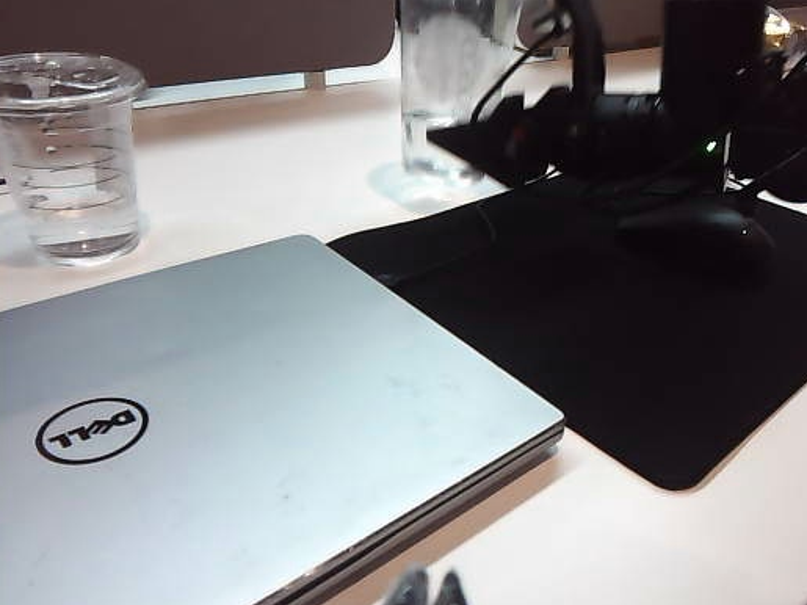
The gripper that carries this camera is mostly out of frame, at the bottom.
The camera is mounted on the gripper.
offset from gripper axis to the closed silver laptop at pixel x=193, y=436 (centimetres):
left: 11.8, down: 10.6
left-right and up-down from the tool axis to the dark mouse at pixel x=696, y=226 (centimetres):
right: 14.1, down: 11.0
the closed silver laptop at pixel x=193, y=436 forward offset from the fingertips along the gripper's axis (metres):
0.164
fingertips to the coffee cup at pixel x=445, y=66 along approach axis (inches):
17.3
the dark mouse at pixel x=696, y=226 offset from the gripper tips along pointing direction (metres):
0.402
